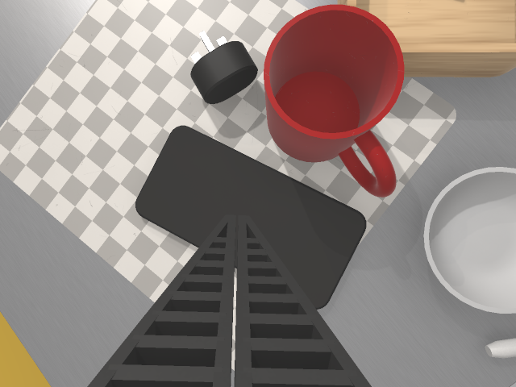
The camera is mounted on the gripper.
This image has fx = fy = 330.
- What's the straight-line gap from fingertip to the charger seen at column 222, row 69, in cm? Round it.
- About 13 cm
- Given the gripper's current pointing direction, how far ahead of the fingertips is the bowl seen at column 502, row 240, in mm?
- About 71 mm
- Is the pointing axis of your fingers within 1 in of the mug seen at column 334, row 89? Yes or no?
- No
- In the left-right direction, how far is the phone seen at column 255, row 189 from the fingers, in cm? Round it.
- 1 cm right
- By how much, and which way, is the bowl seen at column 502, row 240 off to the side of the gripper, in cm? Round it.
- 18 cm right
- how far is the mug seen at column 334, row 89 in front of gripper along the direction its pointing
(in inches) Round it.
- About 5 in
